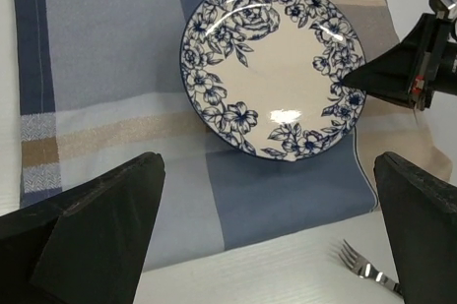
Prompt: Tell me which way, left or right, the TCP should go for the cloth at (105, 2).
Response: left

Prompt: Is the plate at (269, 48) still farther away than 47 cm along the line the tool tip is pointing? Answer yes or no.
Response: No.

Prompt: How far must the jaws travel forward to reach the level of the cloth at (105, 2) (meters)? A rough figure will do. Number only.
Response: 0.30

